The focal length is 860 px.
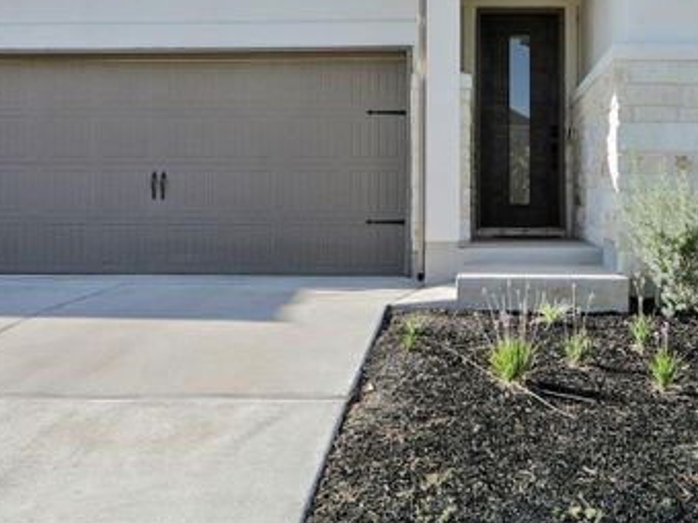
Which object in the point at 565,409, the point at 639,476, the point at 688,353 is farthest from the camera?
the point at 688,353

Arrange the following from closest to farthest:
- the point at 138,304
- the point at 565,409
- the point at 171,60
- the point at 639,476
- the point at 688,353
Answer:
1. the point at 639,476
2. the point at 565,409
3. the point at 688,353
4. the point at 138,304
5. the point at 171,60

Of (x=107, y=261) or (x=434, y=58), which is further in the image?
(x=107, y=261)

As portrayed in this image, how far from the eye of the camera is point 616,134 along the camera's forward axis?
685 cm

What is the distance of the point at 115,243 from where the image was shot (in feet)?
31.2

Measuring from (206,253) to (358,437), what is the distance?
5.46m

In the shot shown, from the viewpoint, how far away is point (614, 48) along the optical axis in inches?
271

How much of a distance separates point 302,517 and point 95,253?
261 inches

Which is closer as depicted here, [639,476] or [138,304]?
[639,476]

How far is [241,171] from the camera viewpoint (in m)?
9.25

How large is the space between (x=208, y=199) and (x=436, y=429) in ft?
18.6

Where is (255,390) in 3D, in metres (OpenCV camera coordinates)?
(-0.48, 0.70, 4.95)

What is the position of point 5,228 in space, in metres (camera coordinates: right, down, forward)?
(-3.53, -0.38, 9.74)

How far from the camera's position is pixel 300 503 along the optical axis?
360 cm

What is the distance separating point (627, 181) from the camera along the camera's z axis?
6.79 metres

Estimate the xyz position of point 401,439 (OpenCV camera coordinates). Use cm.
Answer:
(26, 82, 409)

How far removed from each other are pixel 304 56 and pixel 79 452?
18.5 feet

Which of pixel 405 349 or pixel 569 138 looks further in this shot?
pixel 569 138

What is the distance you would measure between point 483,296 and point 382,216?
101 inches

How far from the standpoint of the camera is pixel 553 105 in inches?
381

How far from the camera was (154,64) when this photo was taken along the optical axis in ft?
30.7

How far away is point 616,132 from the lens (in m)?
6.85

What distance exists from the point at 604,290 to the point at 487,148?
3.67 meters
